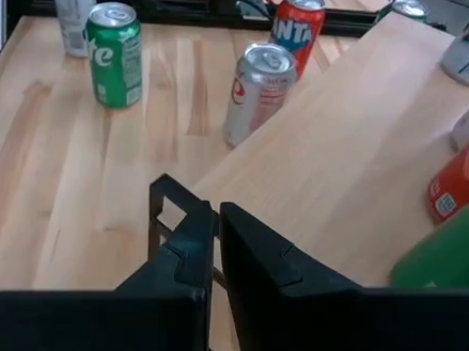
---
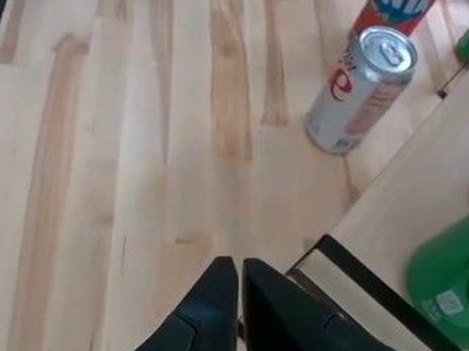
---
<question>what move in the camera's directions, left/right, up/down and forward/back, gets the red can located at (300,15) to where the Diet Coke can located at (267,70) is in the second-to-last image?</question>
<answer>67mm to the left, 100mm down, 103mm back</answer>
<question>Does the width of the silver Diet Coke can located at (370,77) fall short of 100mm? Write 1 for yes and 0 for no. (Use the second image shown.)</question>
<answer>1</answer>
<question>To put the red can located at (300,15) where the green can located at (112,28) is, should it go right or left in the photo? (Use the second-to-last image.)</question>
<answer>left</answer>
